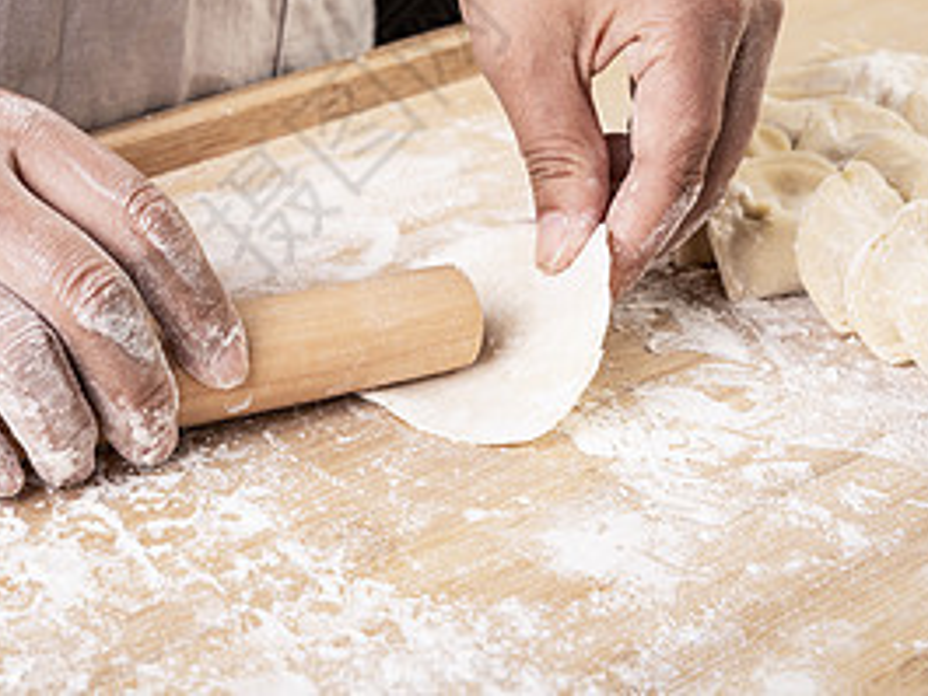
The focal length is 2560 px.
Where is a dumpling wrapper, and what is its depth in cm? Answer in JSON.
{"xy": [516, 344], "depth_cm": 70.6}
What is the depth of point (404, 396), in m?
0.690
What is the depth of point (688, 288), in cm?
75.1
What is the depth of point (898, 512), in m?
0.652
